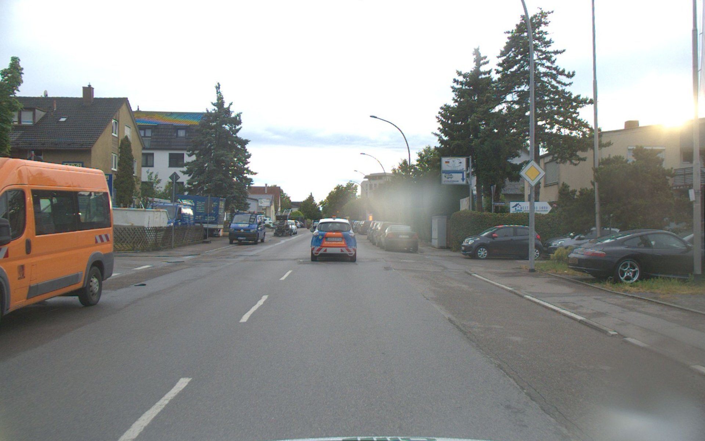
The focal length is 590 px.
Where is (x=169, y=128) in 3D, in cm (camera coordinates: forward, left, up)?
(6144, 1955, 878)

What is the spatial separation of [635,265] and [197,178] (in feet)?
131

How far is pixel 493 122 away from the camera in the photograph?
31665mm

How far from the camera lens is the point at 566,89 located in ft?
103

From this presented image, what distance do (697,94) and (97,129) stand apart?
42.3m

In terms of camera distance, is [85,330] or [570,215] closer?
[85,330]

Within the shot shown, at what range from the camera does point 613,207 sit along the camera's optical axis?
1762 cm

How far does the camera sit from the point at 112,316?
973cm

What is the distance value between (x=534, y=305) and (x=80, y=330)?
799 centimetres

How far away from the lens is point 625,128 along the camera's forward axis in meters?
39.6

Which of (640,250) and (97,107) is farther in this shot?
(97,107)

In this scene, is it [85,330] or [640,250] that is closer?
[85,330]

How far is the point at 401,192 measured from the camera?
50.8 m

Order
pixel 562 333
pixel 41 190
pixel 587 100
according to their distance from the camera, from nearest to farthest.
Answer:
1. pixel 562 333
2. pixel 41 190
3. pixel 587 100

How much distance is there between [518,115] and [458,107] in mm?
8365

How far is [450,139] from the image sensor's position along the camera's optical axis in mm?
38041

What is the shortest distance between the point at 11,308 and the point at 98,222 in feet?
10.2

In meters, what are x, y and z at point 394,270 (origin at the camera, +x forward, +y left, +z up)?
(18.52, -1.15, -1.59)

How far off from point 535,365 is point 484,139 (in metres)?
26.2

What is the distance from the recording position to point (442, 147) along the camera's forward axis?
39563mm

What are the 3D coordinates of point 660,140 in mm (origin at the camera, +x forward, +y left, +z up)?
(34573, -17598, 4222)

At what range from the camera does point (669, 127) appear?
34.6 meters

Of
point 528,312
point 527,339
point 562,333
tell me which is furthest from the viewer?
point 528,312
